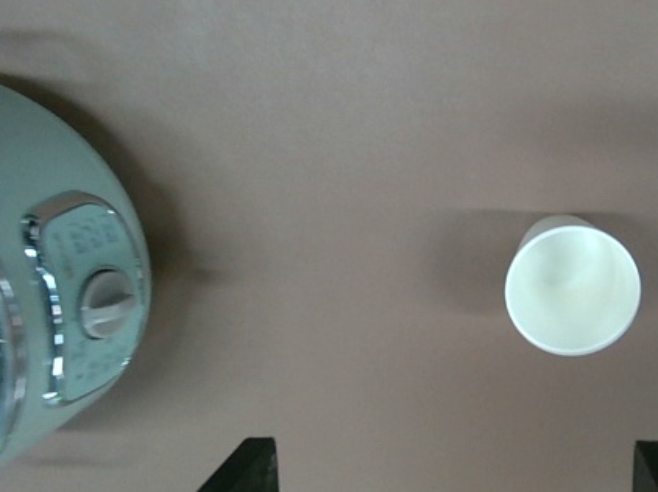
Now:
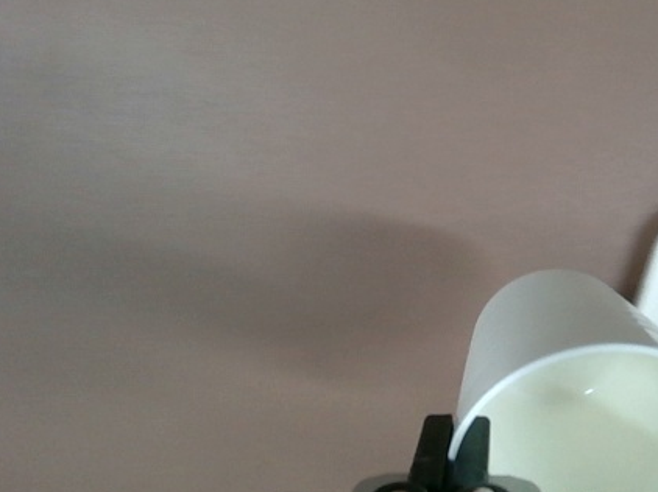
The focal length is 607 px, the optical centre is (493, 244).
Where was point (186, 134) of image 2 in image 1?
out of view
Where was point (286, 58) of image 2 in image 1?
out of view
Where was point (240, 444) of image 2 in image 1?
out of view
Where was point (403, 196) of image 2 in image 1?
out of view
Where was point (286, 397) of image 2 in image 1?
out of view
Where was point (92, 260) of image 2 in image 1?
[653, 118]
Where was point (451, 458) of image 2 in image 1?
on the gripper
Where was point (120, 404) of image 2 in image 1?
out of view
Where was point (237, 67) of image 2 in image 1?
out of view
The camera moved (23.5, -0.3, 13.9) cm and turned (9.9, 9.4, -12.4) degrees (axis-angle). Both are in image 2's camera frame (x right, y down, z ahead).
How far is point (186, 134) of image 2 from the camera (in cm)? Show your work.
Same point in image 1: out of view, so can't triangulate
Depth ≈ 28.1 cm
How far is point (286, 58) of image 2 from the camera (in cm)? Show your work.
Same point in image 1: out of view, so can't triangulate
Depth ≈ 28.3 cm
